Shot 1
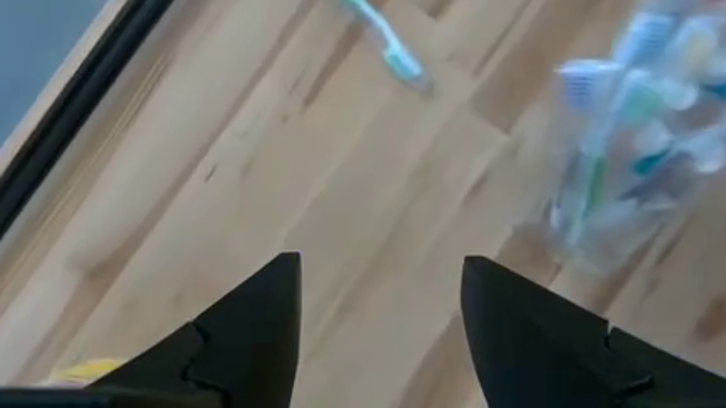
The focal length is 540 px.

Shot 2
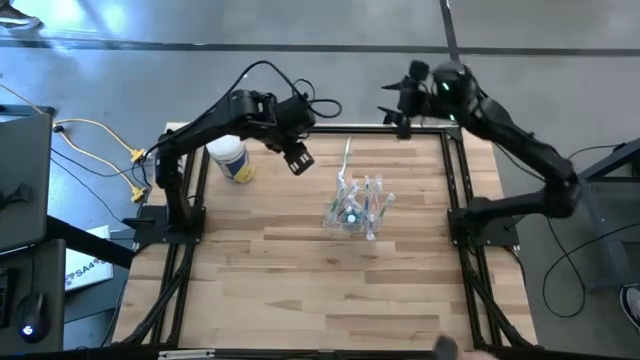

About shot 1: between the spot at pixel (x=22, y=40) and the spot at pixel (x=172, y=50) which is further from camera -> spot at pixel (x=22, y=40)
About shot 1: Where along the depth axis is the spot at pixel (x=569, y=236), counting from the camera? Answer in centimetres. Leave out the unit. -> 36.6
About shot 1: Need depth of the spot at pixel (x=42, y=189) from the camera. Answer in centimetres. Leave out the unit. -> 41.1
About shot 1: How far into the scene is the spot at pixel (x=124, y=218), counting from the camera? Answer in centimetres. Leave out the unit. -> 41.0
